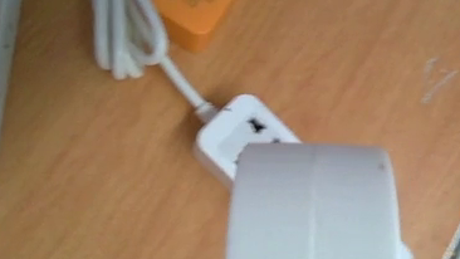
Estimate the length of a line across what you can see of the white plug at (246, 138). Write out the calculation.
True size ≈ 5.2 cm
Endpoints: (212, 173), (272, 113)
Apparent size = √((272 - 212)² + (173 - 113)²) = 85 px
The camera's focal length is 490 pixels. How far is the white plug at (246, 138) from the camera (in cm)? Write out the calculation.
Distance = focal length · true size / apparent size = 490 · 5.2 / 85 = 30.0 cm
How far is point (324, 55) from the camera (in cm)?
36.4
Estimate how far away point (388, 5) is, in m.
0.389
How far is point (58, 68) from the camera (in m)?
0.307
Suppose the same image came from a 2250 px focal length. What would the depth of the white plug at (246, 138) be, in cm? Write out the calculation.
Distance = focal length · true size / apparent size = 2250 · 5.2 / 85 = 137.6 cm
